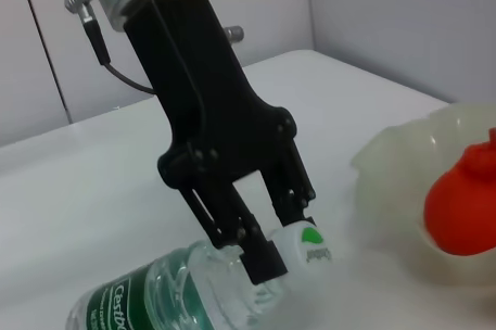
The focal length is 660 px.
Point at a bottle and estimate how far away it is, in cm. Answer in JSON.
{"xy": [192, 301], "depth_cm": 36.4}
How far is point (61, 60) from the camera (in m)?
0.847
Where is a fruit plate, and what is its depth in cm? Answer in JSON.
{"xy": [407, 156], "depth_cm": 52.8}
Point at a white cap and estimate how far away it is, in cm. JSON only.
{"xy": [301, 245], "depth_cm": 35.2}
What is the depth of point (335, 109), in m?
0.733
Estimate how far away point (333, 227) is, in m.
0.535
